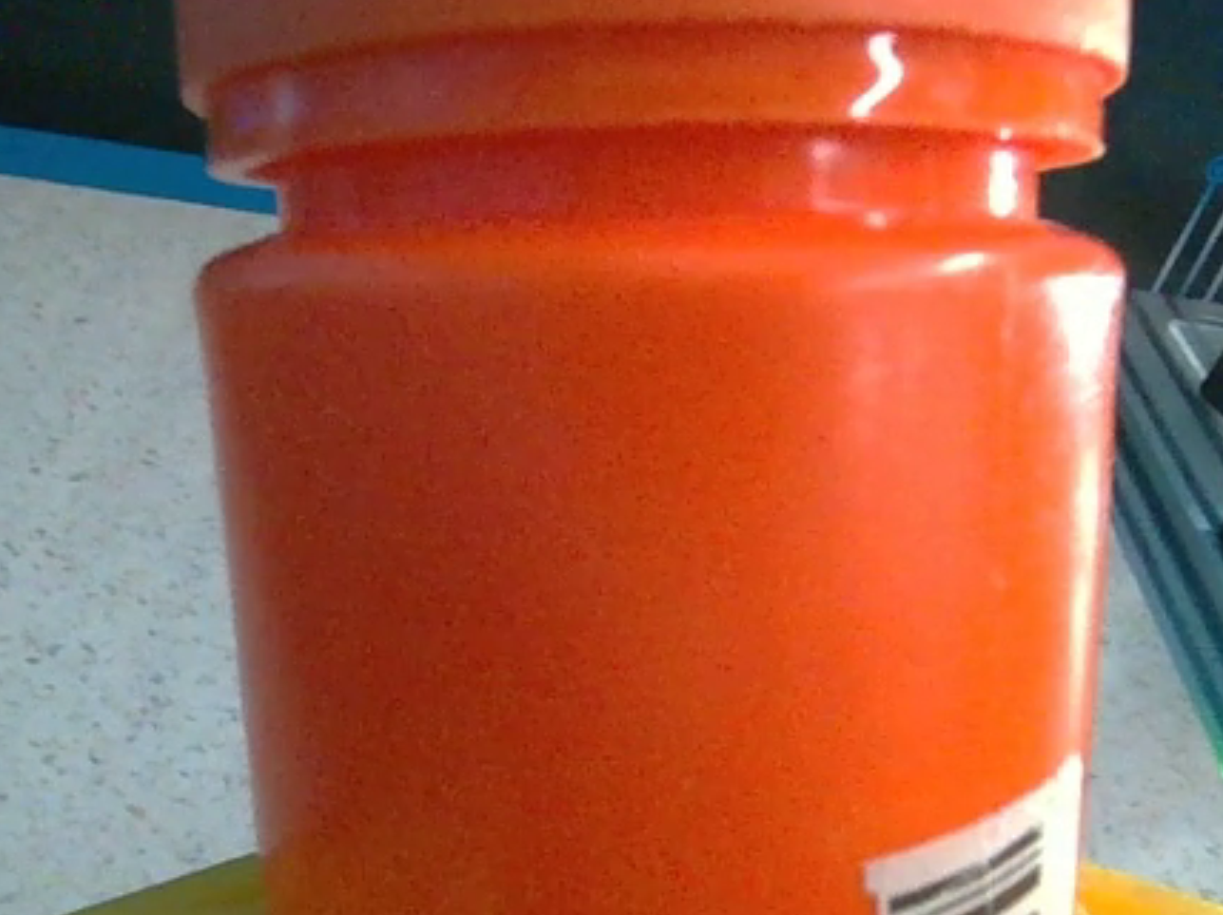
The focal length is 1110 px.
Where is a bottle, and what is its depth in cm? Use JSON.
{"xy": [659, 562], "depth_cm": 4.9}
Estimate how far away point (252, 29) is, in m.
0.052
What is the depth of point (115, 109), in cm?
60.8
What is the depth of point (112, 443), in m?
0.439
